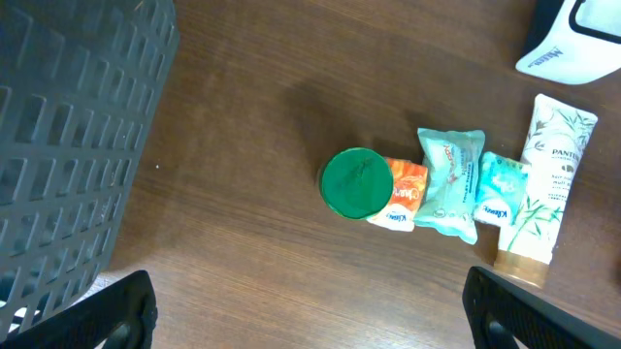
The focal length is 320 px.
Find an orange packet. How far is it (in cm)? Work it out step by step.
Position in the image: (393, 218)
Edges: (389, 229), (409, 161)
Apparent span = √((409 − 389)² + (229 − 161)²) = 71 px
True span ≈ 7.7 cm
Distance from the camera = focal length × true span / apparent span = 320 × 7.7 / 71 = 34.7 cm
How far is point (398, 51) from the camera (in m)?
0.370
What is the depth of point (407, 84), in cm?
37.1
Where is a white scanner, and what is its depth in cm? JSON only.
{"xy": [572, 49], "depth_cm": 31.7}
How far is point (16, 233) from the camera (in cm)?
18.9
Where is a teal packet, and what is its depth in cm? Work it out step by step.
Position in the image: (453, 148)
Edges: (447, 235), (451, 131)
Apparent span = √((451 − 447)² + (235 − 131)²) = 104 px
True span ≈ 11.5 cm
Distance from the camera = focal length × true span / apparent span = 320 × 11.5 / 104 = 35.4 cm
